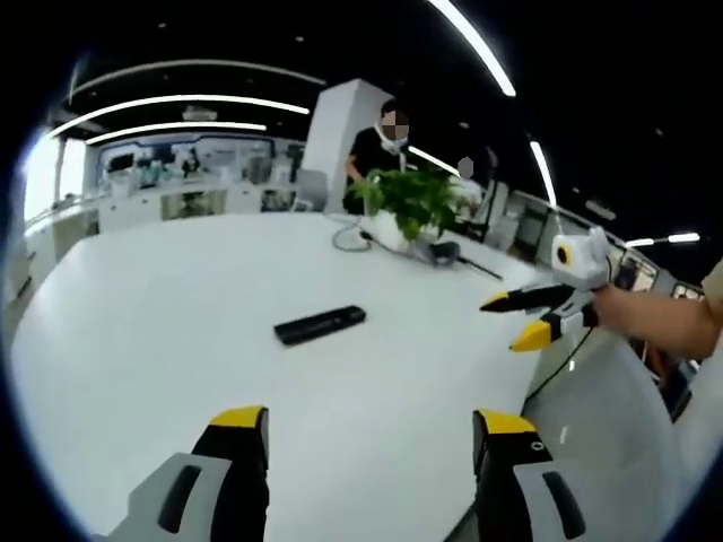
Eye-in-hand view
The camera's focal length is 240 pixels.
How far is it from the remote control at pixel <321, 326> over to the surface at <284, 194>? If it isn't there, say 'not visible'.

2.537 m

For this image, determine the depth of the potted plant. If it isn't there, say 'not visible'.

0.685 m

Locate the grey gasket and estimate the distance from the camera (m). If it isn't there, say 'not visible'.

not visible

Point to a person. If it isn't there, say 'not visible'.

<379, 151>

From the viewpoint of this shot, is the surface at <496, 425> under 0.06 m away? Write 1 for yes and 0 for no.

0

